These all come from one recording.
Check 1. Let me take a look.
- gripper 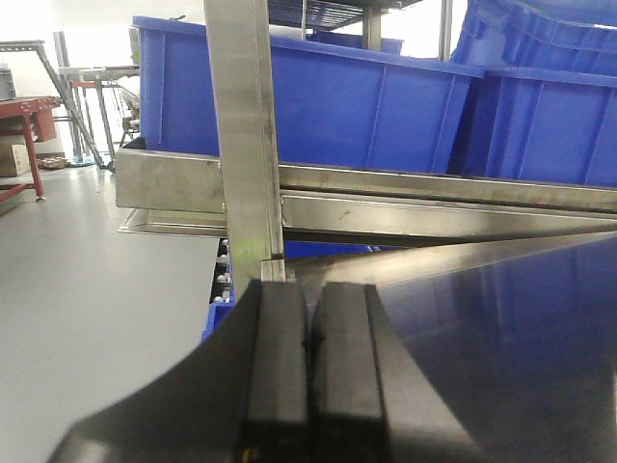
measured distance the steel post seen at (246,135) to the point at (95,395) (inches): 43.1
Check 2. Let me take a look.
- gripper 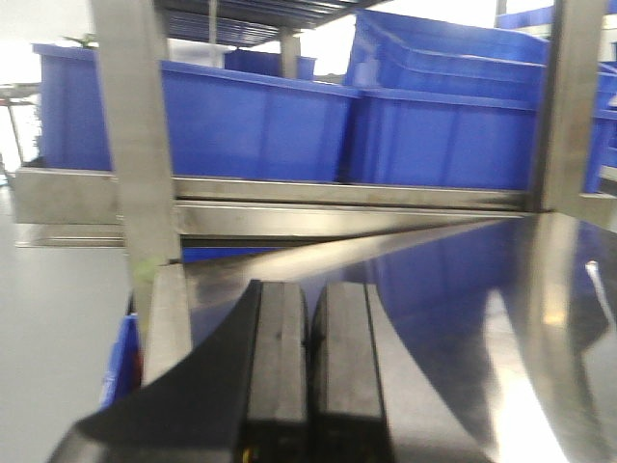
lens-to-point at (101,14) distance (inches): 19.2
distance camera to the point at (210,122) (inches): 26.5
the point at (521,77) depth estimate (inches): 28.8
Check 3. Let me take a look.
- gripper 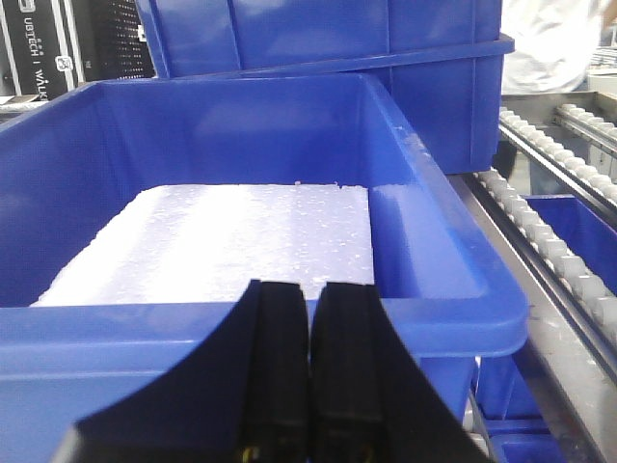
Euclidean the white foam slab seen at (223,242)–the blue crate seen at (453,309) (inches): 10.5
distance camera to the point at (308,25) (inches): 22.7
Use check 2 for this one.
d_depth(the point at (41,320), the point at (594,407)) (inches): 58.0
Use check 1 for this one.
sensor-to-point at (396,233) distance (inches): 21.7
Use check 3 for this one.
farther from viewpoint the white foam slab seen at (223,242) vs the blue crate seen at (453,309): white foam slab
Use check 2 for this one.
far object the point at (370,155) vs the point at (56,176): point at (370,155)
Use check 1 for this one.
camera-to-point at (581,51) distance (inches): 23.2
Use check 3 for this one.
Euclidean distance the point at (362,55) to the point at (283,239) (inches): 12.0
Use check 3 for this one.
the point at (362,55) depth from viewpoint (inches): 23.3
